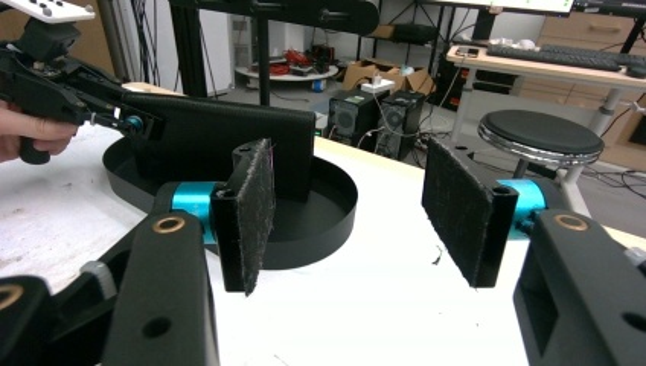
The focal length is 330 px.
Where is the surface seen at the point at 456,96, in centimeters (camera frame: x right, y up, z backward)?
(102.6, 65.9, -254.2)

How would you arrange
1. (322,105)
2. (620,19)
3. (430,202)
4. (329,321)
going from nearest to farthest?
1. (430,202)
2. (329,321)
3. (620,19)
4. (322,105)

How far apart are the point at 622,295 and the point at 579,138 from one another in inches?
42.26

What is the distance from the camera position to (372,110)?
1.711 meters

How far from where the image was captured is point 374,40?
10.722 feet

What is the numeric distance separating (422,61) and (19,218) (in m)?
3.268

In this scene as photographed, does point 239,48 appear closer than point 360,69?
No

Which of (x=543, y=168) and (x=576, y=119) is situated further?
(x=543, y=168)

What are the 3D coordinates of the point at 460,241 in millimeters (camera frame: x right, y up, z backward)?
(39, -17, -93)

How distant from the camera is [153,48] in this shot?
1218mm

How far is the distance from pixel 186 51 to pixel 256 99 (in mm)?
1243

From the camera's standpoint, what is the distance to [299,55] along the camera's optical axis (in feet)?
9.577

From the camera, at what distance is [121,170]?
14.93 inches

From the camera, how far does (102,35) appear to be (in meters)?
1.683

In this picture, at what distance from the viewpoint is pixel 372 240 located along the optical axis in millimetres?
305

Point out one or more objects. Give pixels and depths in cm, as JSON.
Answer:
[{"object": "tray", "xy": [320, 221], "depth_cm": 32.3}, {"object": "wallet", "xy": [221, 138], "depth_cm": 32.2}]

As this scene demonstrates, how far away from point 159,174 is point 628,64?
1516 millimetres

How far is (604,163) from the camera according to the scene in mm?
2074
